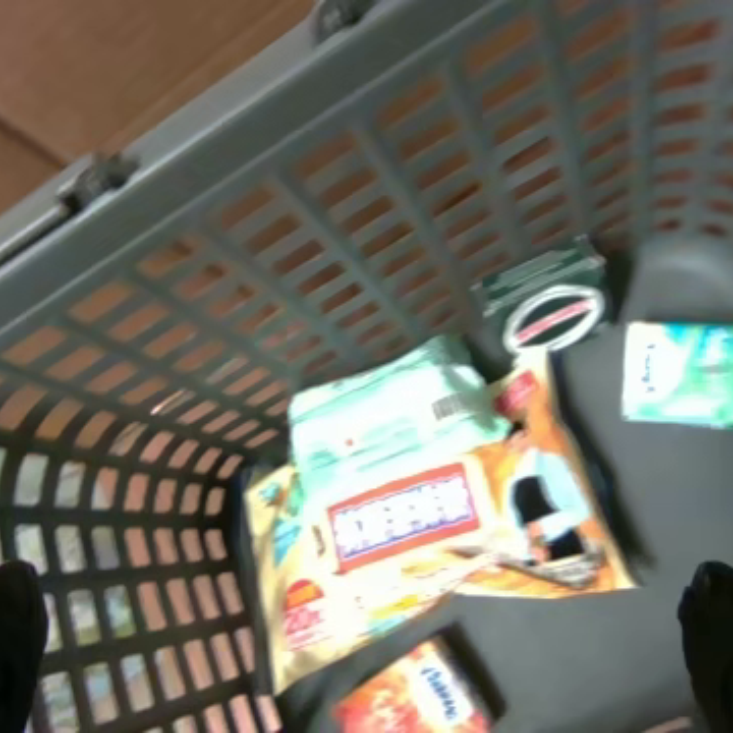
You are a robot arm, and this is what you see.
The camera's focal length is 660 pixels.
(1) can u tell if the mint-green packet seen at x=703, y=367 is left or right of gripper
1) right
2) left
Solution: 1
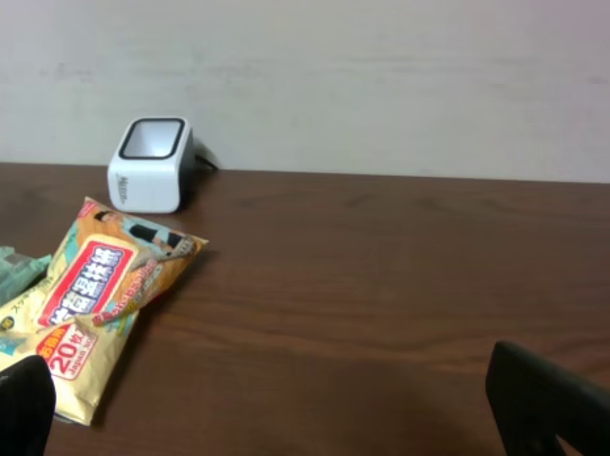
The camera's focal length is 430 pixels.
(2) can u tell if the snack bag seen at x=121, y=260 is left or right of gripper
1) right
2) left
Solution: 2
